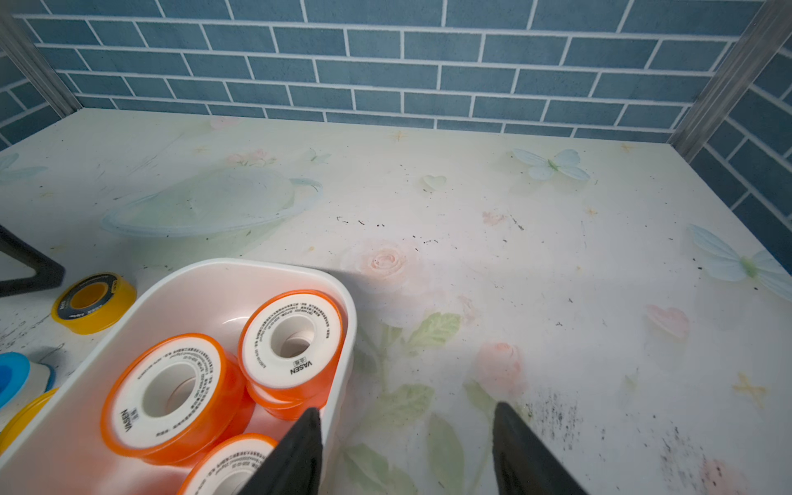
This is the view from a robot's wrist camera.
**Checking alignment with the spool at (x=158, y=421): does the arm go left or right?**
left

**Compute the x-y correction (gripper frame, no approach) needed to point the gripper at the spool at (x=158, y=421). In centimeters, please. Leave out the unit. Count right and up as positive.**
[-14.6, -6.9]

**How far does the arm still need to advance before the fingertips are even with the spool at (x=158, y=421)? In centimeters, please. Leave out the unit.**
4.4

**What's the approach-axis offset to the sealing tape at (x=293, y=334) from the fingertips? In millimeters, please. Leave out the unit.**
107

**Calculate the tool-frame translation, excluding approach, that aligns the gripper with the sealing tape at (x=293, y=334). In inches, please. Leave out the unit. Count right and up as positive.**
[-3.4, -2.4]

